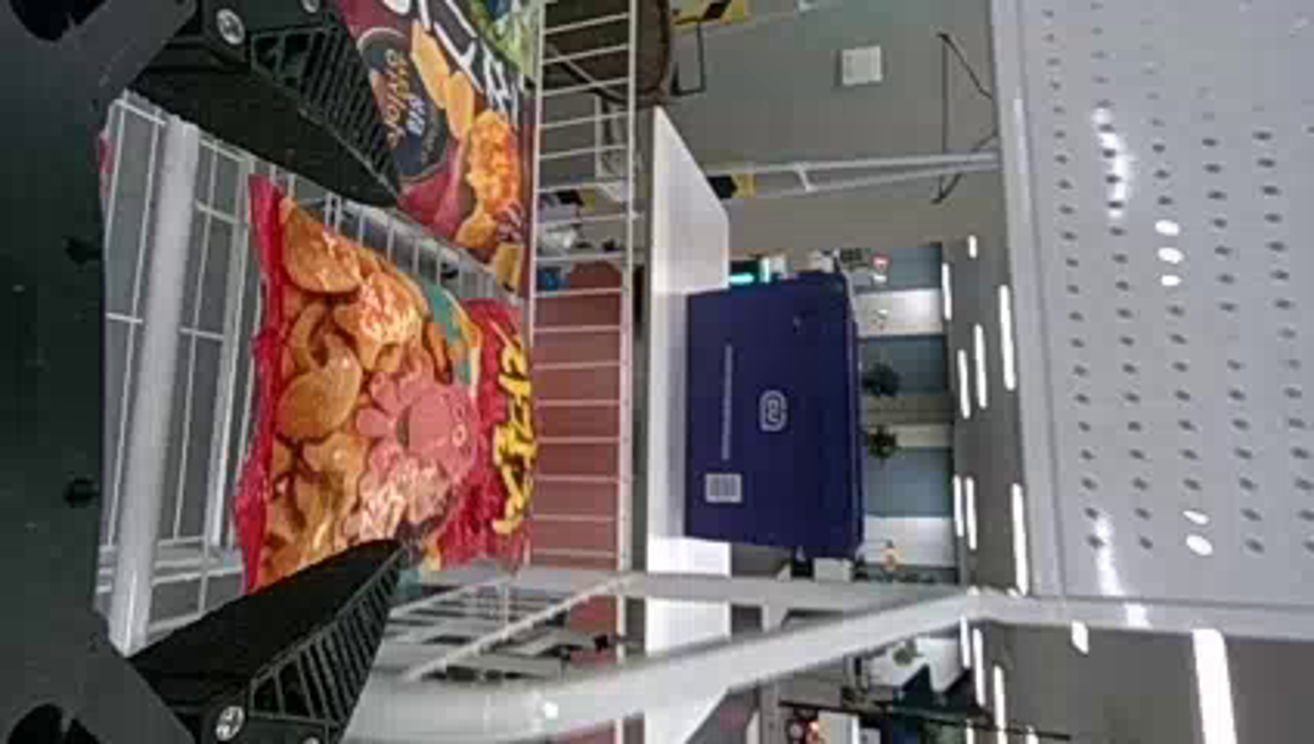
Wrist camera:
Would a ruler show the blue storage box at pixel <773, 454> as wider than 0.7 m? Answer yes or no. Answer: no
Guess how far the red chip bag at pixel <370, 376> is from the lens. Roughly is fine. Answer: about 0.28 m
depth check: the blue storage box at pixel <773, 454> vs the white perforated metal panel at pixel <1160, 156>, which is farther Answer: the blue storage box
